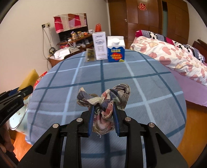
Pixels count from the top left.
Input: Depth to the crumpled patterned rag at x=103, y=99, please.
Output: 115 millimeters
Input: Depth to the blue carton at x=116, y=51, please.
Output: 311 millimeters
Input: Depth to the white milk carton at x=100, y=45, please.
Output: 317 millimeters
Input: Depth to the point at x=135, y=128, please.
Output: 60 millimeters
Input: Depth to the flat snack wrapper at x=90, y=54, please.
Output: 386 millimeters
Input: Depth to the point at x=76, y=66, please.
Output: 343 millimeters
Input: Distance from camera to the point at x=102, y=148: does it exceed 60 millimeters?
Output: Yes
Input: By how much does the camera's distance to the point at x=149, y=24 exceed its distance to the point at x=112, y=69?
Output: 1588 millimeters
